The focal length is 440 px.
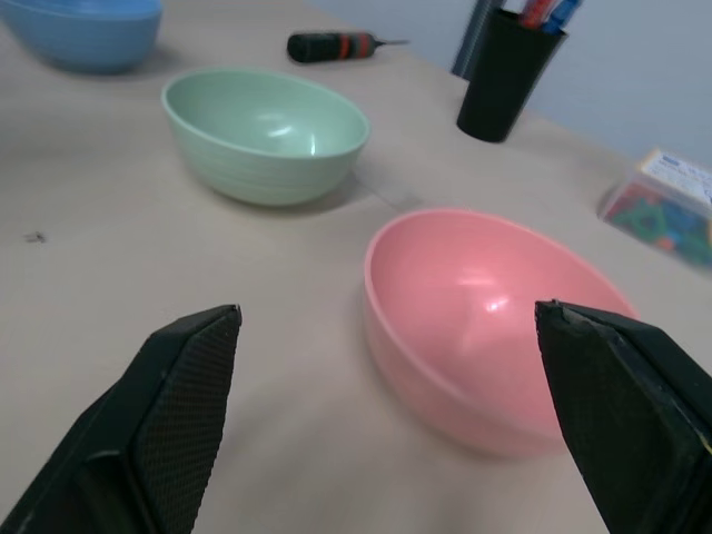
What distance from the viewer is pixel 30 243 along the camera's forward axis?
229mm

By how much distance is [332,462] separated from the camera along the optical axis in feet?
0.572

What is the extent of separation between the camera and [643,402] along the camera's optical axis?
6.3 cm

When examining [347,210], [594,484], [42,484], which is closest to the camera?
[42,484]

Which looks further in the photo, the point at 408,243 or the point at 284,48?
the point at 284,48

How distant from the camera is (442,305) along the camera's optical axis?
0.247 meters

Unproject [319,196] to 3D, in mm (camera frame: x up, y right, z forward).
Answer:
(46, -20, 286)

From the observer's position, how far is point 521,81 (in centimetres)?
44.0

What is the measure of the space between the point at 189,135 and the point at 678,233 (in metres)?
0.398

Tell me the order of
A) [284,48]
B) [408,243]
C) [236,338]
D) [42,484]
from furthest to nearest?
[284,48] → [408,243] → [236,338] → [42,484]

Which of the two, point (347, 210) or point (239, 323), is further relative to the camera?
point (347, 210)

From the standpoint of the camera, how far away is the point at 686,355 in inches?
2.66

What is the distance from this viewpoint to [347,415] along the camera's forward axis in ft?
0.631

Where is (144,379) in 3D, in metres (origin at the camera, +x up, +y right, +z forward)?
(-0.017, -0.031, 0.066)

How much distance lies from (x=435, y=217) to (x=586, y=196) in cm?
27.0

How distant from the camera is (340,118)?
332 millimetres

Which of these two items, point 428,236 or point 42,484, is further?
point 428,236

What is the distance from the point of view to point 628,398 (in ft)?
0.216

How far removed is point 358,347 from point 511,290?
101mm

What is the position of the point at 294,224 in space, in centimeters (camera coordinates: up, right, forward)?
(2.8, -3.7, 28.6)

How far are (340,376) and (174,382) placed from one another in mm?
146

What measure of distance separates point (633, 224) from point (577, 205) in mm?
49

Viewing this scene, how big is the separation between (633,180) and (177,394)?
0.429m
